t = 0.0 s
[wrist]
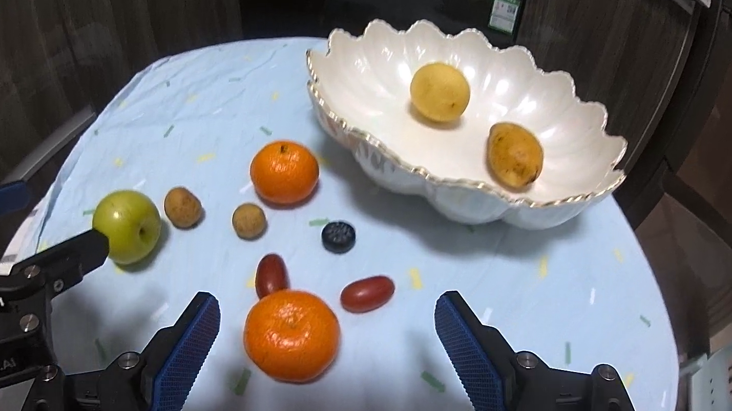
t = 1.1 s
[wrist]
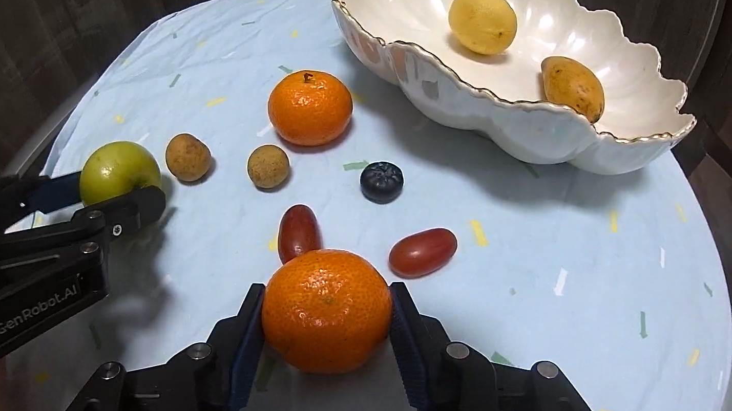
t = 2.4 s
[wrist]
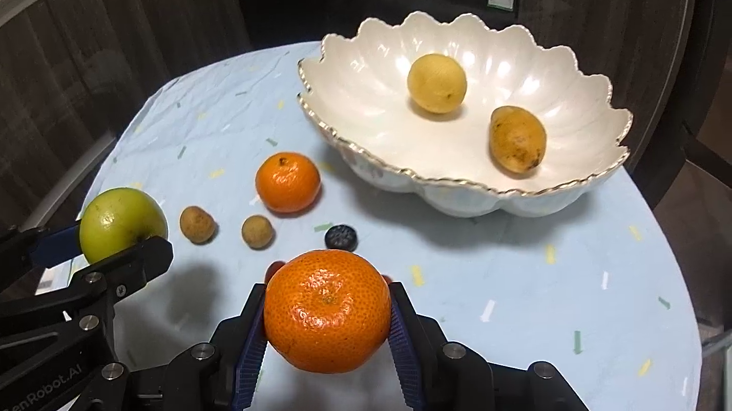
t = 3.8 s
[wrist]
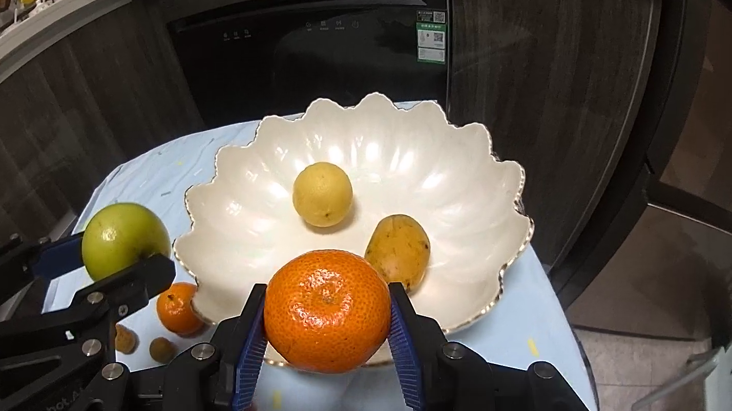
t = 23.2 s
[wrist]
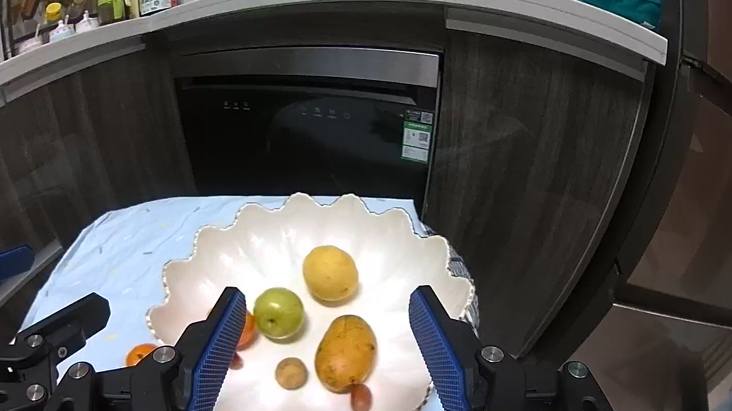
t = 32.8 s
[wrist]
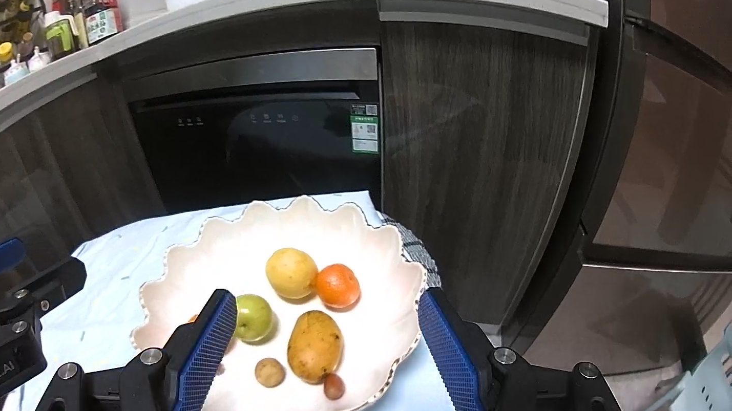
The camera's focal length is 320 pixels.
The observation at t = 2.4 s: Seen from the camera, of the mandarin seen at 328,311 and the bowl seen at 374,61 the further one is the bowl.
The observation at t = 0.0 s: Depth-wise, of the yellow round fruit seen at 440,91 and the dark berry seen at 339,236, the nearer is the dark berry.
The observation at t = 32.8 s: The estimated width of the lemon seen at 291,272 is 2.1 inches.
